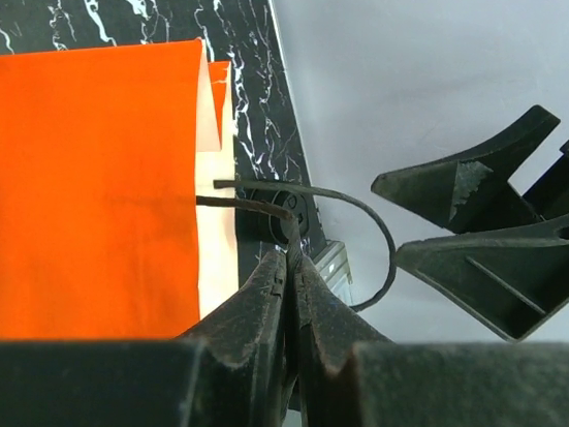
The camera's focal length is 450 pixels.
Which is nearer in depth, the point at [423, 333] or the point at [311, 2]? Going with the point at [311, 2].
Estimate the depth separation of the point at [330, 104] relative to the point at [427, 253]. 0.480 meters behind.
what is distance of the point at [528, 276] to the camera 0.225 meters, roughly.
In three-dimensional space, how far apart are the point at [298, 173] and the point at [423, 333]? That's roughly 0.387 meters.
Find the real distance, not the image one, between the point at [427, 253] and the point at [528, 276]. It's about 0.054 meters.
Depth estimate for the point at [305, 136], please. Its depth is about 0.729 meters.
